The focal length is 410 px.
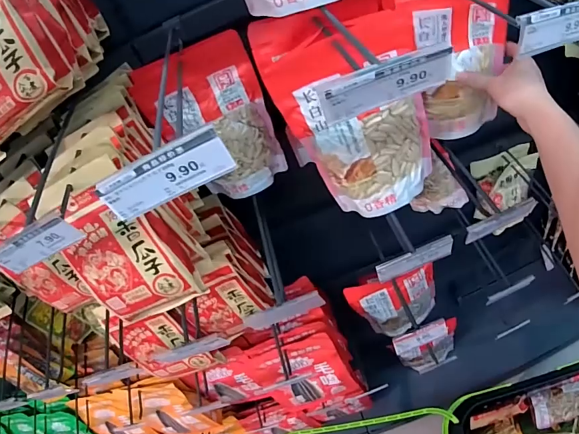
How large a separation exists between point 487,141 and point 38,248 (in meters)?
0.929

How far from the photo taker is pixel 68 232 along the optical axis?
313 millimetres

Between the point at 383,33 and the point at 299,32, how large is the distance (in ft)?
0.412

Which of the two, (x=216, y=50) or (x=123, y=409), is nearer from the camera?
(x=216, y=50)

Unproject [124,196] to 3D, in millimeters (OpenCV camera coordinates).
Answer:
(-122, -15, 287)

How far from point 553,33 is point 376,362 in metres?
1.163

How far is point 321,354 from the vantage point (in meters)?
0.823

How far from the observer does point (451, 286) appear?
1279 mm

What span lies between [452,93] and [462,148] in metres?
0.470

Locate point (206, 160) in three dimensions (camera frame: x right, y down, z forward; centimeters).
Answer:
(-6.0, -4.0, 28.7)

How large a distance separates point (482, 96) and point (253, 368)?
2.244ft

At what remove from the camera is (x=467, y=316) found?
4.132 ft

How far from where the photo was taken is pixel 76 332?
2.949 ft

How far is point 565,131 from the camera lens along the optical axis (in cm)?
33.8

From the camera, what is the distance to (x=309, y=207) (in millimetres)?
1078

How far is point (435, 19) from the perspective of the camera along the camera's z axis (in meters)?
0.431

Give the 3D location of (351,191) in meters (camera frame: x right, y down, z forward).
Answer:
(0.078, -0.032, 0.515)

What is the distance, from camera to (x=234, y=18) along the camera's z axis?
596 mm

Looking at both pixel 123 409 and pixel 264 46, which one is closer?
pixel 264 46

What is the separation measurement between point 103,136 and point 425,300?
2.582 ft
